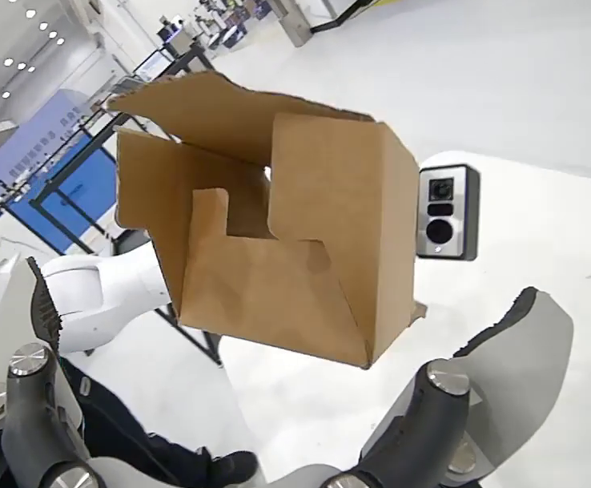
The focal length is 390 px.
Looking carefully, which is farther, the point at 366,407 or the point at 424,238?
the point at 366,407

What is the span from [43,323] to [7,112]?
6.429 metres

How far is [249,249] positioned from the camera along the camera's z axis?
159mm

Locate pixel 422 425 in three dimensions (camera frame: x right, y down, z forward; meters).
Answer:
(0.022, 0.033, 0.073)

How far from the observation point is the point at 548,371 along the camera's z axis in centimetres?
9.1

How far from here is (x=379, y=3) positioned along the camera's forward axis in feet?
12.817

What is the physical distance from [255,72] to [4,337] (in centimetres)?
519.0

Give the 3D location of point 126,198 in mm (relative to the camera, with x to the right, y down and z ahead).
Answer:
(-66, -16, 138)

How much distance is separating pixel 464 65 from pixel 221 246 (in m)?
2.500

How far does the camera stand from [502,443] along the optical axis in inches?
3.33

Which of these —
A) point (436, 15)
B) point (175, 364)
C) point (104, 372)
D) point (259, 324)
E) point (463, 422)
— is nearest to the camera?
point (463, 422)

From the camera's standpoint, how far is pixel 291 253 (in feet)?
0.503

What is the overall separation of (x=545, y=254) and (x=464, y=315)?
126 millimetres

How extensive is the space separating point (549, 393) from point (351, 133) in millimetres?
91

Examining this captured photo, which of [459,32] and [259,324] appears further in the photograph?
[459,32]

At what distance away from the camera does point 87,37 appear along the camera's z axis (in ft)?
17.272

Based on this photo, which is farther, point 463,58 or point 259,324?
point 463,58

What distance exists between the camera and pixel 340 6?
401.0 centimetres

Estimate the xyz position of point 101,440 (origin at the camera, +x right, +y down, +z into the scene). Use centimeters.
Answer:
(-42.1, 42.9, 75.7)

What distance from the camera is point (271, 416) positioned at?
1.892 feet

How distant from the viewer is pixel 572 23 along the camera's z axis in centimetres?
196.1

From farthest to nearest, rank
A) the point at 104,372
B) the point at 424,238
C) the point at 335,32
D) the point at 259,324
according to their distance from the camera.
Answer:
the point at 335,32, the point at 104,372, the point at 424,238, the point at 259,324

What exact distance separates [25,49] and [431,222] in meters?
6.613
